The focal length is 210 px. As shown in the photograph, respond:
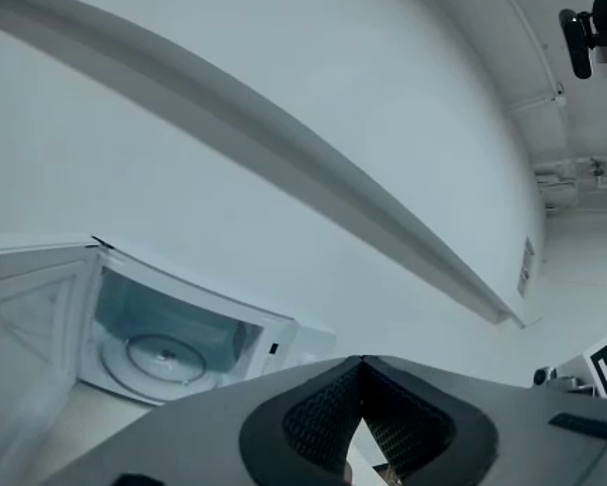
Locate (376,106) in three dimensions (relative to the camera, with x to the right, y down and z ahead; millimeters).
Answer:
(241, -507, 671)

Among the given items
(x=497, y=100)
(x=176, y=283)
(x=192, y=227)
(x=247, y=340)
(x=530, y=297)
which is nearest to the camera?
(x=176, y=283)

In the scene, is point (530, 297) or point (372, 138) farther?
point (530, 297)

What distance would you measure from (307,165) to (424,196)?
48.1cm

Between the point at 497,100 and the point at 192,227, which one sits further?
the point at 497,100

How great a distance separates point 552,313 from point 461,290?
1.654 meters

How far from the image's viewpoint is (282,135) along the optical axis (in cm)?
70.9

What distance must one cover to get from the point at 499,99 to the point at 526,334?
2.424 m

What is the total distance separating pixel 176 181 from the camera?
627mm

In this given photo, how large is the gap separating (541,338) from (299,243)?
2656 millimetres

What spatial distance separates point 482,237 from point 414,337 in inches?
27.86

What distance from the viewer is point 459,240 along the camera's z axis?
85.3cm

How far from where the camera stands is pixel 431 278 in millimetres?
976

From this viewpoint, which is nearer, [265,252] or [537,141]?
[265,252]

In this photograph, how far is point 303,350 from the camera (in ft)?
1.206

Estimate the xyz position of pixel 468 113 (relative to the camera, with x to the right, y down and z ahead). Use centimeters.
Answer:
(90.5, -79.3, 88.7)

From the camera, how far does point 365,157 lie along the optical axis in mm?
659

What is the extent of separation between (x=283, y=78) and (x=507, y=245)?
1.705 m

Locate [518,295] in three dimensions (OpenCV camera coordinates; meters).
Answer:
(1.876, 0.463, 1.226)

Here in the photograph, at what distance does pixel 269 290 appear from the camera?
71.8 cm

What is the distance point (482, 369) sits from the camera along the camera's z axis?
1279mm

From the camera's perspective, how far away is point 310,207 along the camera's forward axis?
29.79 inches

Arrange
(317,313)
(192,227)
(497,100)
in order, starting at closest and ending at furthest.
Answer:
(192,227)
(317,313)
(497,100)
